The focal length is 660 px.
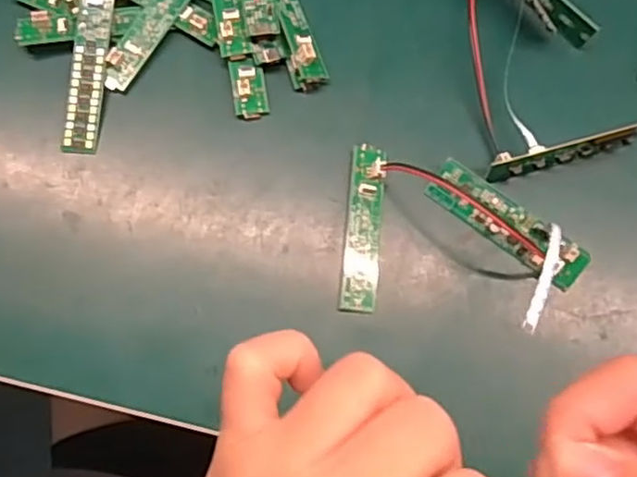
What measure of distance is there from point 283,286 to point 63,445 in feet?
0.879

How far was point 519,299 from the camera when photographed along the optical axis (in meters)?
0.331

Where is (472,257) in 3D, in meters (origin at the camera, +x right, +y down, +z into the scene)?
(0.077, 0.009, 0.338)

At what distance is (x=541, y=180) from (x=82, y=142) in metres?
0.239

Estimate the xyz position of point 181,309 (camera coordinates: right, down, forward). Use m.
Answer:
(-0.067, 0.034, 0.320)

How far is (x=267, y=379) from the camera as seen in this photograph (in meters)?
0.179

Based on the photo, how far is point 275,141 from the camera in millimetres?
344

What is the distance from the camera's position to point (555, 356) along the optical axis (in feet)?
1.073

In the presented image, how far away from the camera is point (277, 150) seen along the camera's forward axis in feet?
1.126

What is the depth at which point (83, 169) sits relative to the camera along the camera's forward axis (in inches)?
13.08

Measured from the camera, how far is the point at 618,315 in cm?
33.1

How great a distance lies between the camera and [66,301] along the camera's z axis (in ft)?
1.022

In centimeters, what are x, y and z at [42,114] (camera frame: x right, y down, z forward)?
(-14.8, -6.6, 34.0)

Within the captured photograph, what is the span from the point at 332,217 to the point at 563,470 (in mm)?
179

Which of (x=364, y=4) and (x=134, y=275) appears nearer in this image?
(x=134, y=275)

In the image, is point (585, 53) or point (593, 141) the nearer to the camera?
point (593, 141)

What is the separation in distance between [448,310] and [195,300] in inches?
4.89

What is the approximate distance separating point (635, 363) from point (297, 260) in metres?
0.173

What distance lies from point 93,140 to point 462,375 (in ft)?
0.722

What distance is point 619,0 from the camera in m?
0.376
